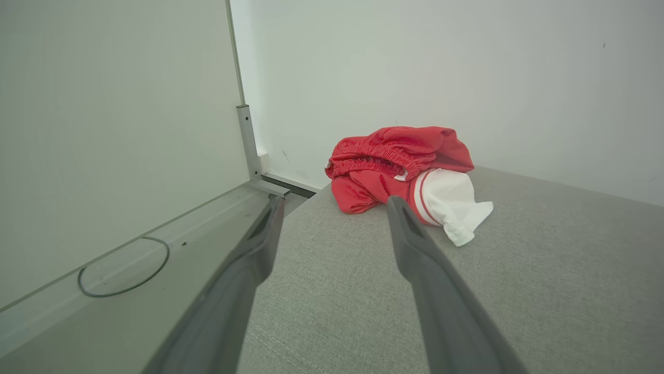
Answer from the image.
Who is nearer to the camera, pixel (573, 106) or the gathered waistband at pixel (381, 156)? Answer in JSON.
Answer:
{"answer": "gathered waistband at pixel (381, 156)"}
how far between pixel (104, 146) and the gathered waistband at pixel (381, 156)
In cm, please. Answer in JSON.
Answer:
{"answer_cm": 68.7}
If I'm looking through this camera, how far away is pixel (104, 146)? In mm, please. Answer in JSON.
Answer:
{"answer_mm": 607}
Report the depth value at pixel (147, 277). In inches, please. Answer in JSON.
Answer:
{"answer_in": 28.3}
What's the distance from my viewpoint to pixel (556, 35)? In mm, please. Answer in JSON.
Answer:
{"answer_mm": 486}
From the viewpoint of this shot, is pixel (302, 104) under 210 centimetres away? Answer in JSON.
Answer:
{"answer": true}
